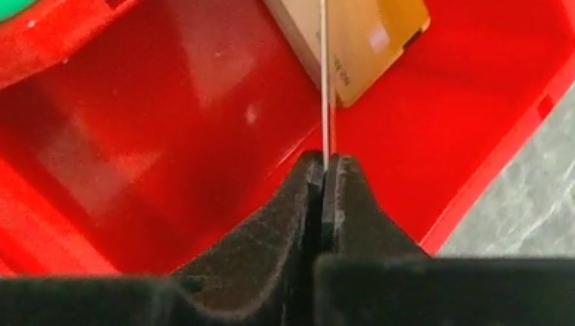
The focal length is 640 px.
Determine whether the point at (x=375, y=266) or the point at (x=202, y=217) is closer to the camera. The point at (x=375, y=266) is the nearer one.
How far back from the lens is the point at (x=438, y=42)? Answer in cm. Roughly 24.6 cm from the viewpoint.
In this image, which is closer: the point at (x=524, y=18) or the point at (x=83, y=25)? The point at (x=83, y=25) is closest.
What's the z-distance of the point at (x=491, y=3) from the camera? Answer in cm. I'd estimate 21.7 cm.
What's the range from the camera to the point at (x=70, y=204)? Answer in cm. Close to 19.9 cm.
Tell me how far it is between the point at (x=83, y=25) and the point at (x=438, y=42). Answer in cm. Close to 16.5 cm.
